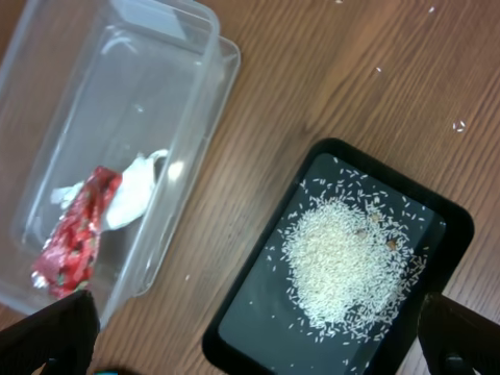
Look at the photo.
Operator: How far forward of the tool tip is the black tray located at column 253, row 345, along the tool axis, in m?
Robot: 0.203
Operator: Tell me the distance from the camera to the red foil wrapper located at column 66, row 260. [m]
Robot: 0.333
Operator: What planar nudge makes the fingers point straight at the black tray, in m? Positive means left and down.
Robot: [0.005, 0.254]
